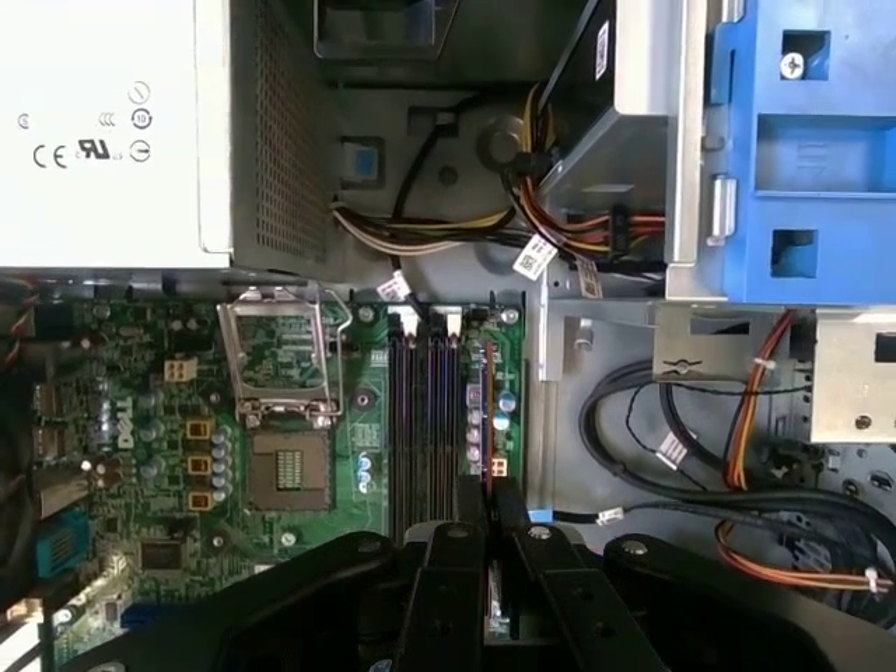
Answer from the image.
Prompt: Planning a pinch grasp on the open processor socket: how wide is it? Roughly is fine. Reply in plain English.
Response: About 4 centimeters.

